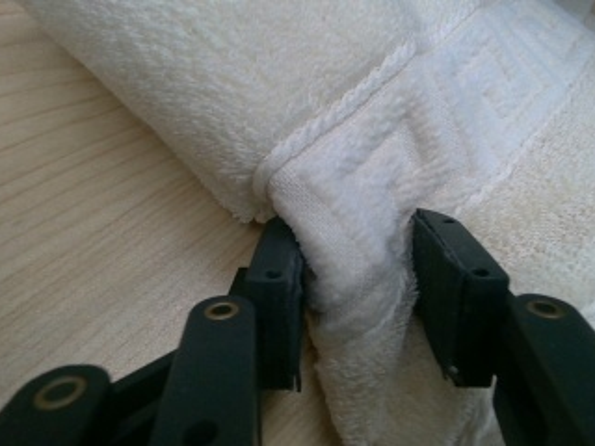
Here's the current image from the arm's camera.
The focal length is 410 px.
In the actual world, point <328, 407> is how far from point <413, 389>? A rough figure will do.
approx 2 centimetres
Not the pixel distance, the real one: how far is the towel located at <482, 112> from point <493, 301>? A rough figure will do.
Looks like 7 centimetres.
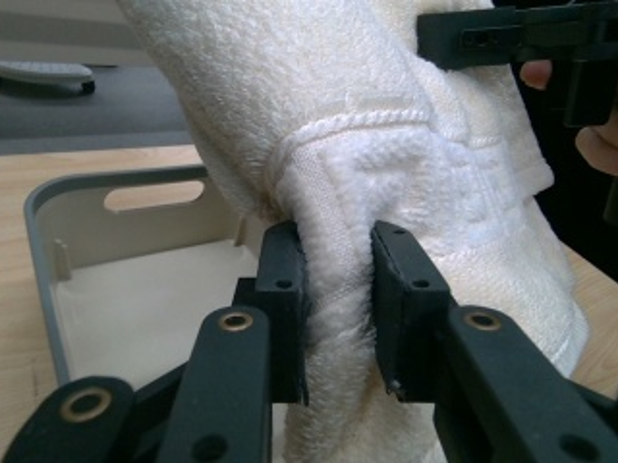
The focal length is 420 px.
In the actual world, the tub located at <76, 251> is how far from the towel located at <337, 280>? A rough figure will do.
approx 31 centimetres
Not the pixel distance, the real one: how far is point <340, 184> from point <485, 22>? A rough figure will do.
Looks like 13 centimetres.
